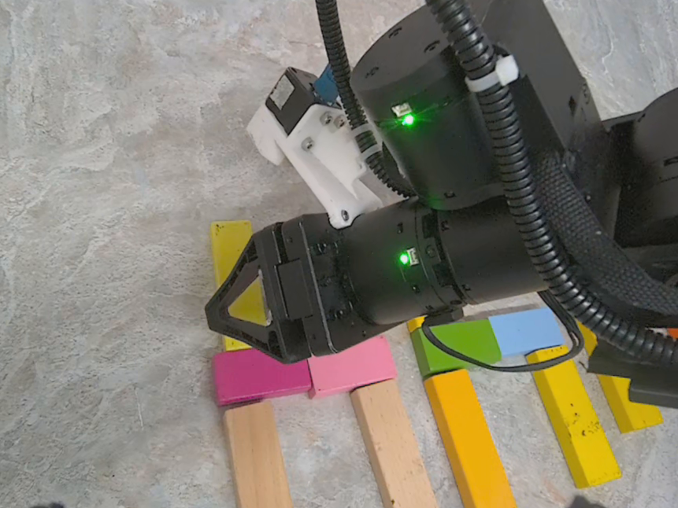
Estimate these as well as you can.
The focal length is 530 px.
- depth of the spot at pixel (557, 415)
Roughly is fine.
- roughly 0.39m
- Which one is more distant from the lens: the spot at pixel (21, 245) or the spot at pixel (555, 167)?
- the spot at pixel (21, 245)
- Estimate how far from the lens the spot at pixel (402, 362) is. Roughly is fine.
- roughly 0.38m
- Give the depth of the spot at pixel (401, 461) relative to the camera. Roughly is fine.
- roughly 0.34m
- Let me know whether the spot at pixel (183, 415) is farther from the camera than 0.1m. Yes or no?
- yes
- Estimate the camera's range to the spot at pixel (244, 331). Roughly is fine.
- roughly 0.28m
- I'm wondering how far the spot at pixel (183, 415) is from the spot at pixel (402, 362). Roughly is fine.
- roughly 0.15m
